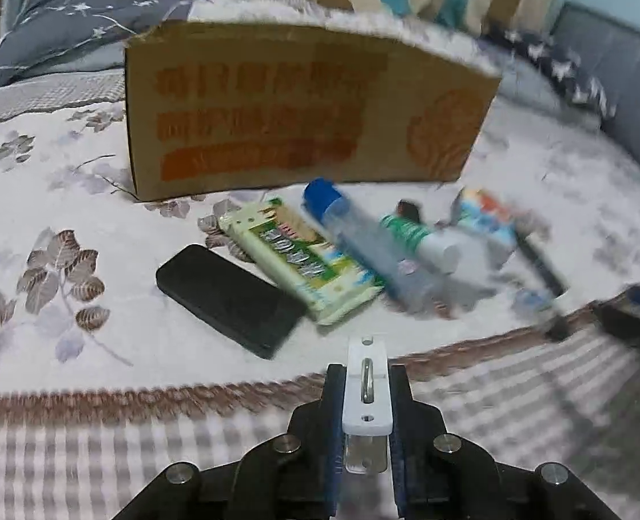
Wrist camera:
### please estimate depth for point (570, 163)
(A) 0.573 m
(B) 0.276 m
(A)

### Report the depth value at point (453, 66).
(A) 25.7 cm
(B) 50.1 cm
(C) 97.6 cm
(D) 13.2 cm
(A)

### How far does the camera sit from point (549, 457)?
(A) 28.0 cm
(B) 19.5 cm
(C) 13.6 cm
(C)

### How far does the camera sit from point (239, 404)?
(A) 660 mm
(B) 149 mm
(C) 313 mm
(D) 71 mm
(B)

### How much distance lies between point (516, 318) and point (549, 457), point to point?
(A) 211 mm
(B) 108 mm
(B)

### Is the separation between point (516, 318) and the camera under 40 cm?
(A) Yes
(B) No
(A)

